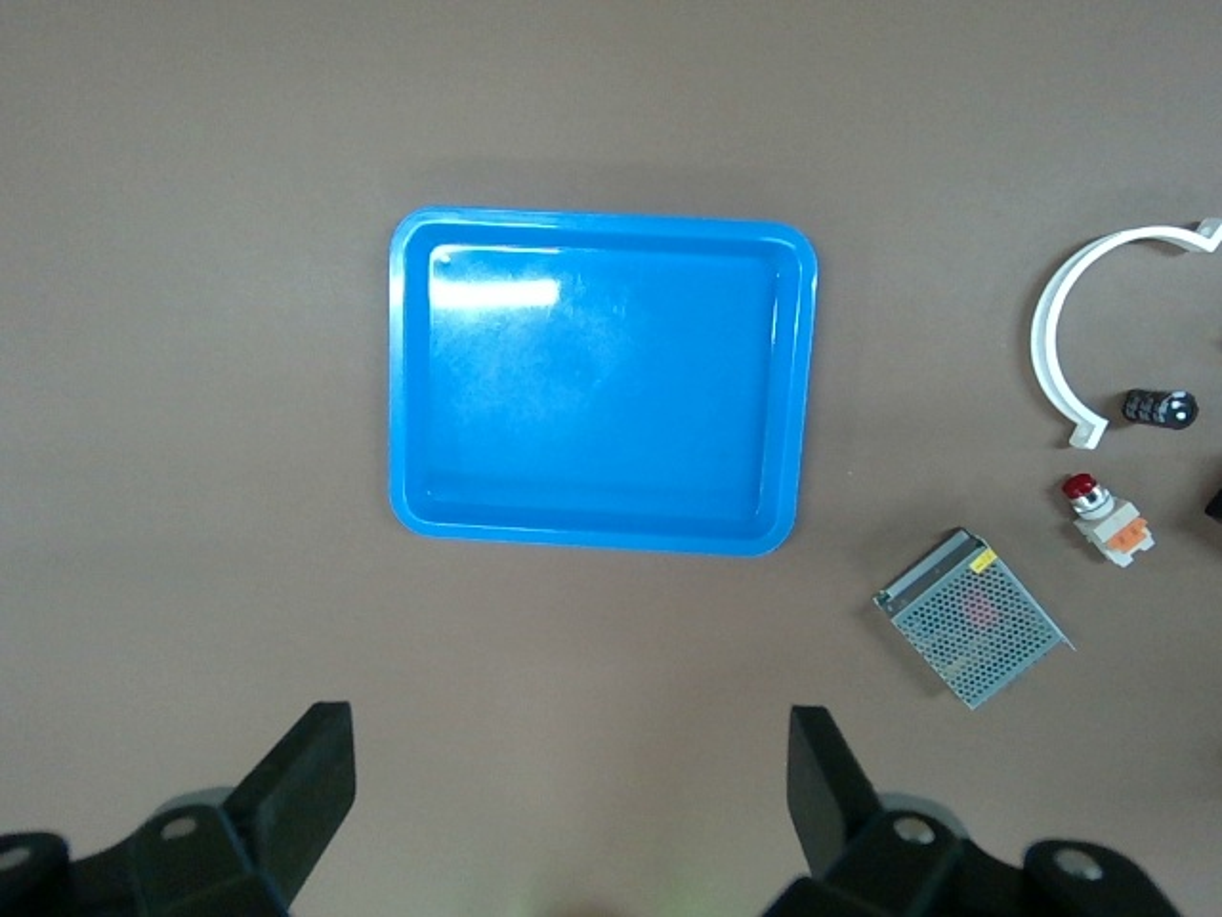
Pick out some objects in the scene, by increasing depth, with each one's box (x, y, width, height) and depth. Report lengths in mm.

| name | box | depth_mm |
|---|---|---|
| black cylindrical part | [1123, 390, 76, 40] | 568 |
| white curved plastic part | [1031, 218, 191, 231] | 594 |
| metal power supply | [874, 529, 199, 180] | 609 |
| blue plastic tray | [390, 208, 427, 348] | 618 |

